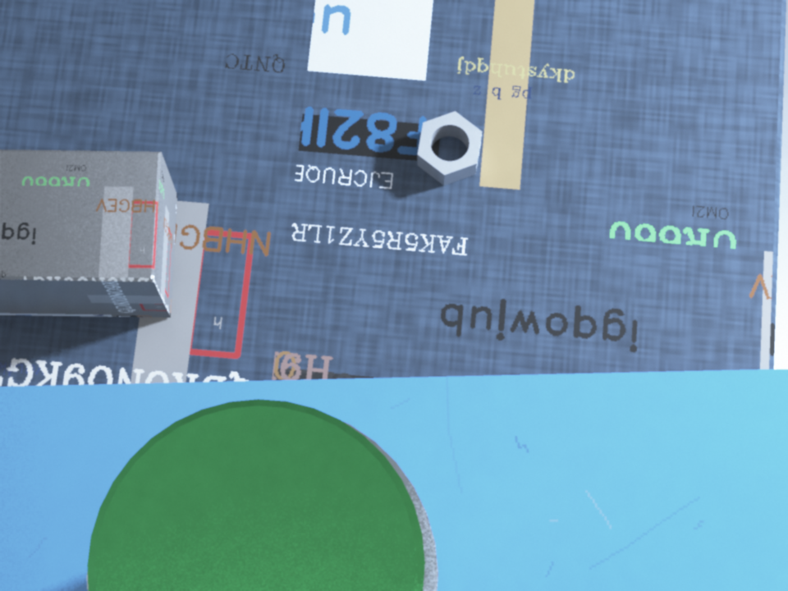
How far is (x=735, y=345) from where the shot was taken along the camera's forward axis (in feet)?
1.845

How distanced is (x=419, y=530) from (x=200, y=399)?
176 millimetres

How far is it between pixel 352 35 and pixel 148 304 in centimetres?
11.7

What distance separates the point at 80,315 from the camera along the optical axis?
56.5cm

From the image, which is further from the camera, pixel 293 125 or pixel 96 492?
pixel 293 125

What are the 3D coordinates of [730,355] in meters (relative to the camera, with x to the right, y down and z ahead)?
(0.106, 0.019, 0.561)

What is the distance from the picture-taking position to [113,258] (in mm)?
529

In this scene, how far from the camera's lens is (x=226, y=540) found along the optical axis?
1.284 feet

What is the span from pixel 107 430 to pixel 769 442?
0.205 metres

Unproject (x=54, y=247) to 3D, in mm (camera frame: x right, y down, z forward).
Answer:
(-101, -14, 530)

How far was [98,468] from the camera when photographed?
1.804ft

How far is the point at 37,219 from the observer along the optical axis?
533mm

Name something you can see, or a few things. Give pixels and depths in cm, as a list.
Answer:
- nut (457, 130): 57.7 cm

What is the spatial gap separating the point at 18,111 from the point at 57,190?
0.063 meters

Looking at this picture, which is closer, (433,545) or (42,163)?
(433,545)

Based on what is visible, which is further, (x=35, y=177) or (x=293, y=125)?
(x=293, y=125)

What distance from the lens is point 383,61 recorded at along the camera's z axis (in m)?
0.590

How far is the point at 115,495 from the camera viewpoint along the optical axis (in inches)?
15.52
